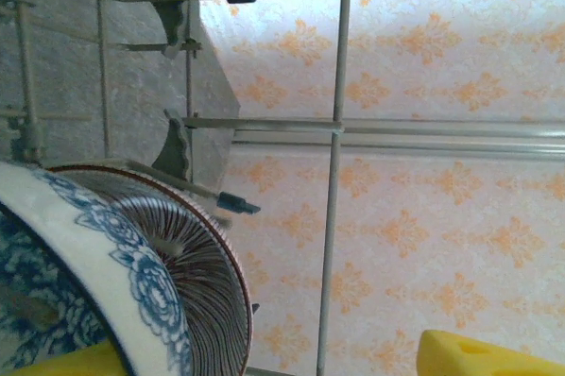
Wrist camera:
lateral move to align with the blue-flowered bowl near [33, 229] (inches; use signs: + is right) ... -1.7
